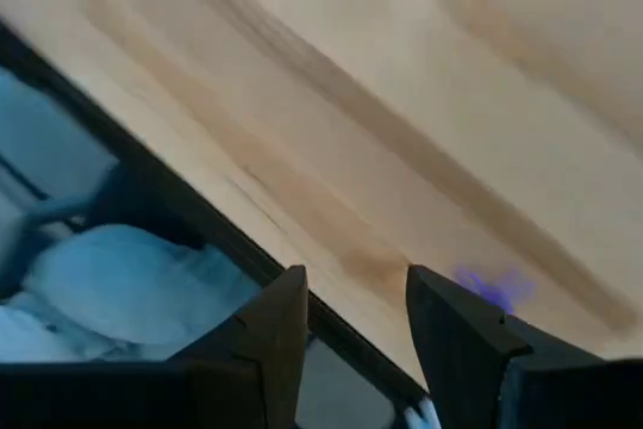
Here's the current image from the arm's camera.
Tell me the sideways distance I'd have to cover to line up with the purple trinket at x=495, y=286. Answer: Around 2.2 inches to the right.
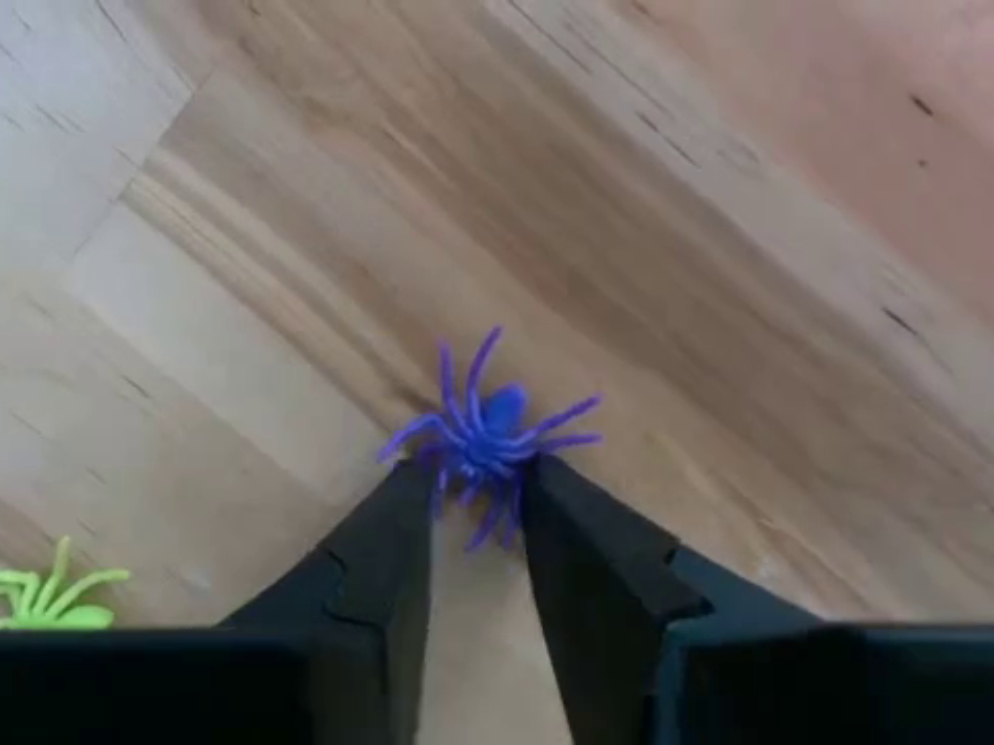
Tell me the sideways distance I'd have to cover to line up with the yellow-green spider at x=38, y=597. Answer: Around 2.9 inches to the left.
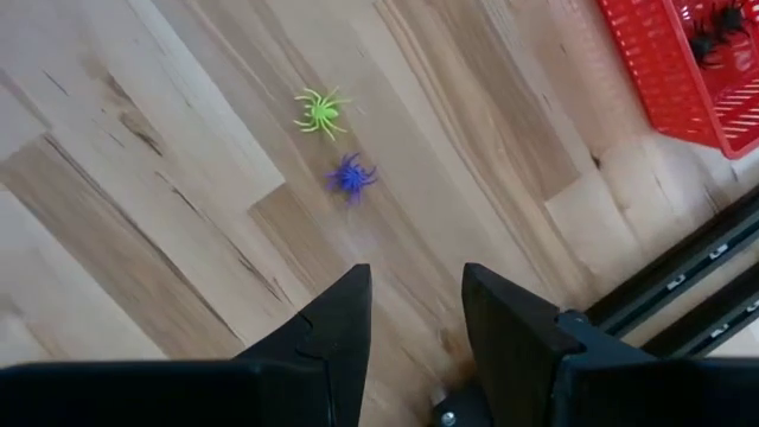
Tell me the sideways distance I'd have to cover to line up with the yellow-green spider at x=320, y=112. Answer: Around 2.0 inches to the left.
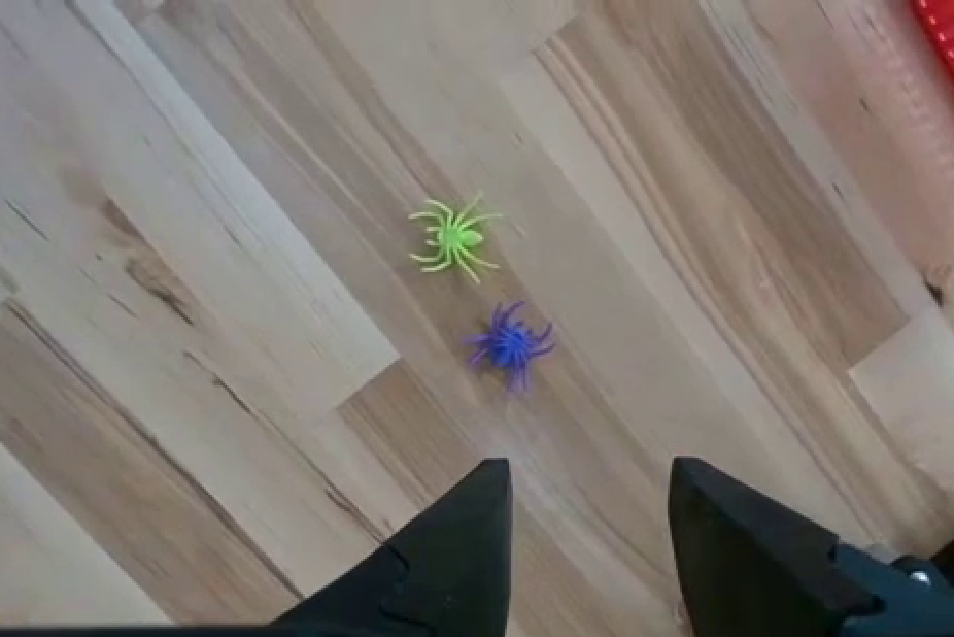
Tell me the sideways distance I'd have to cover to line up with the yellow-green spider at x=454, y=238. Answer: Around 1.6 inches to the left.
